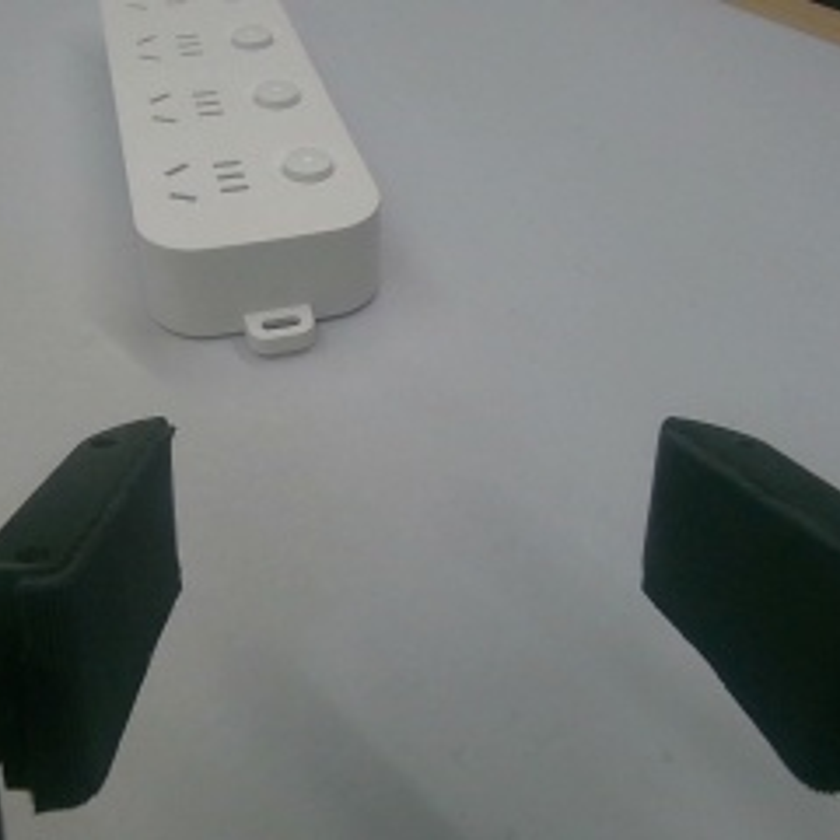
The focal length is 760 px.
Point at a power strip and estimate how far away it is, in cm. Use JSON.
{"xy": [253, 194], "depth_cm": 20.7}
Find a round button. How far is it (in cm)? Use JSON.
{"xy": [306, 166], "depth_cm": 21.4}
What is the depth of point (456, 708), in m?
0.152
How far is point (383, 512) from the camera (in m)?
0.181
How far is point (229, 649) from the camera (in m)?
0.158
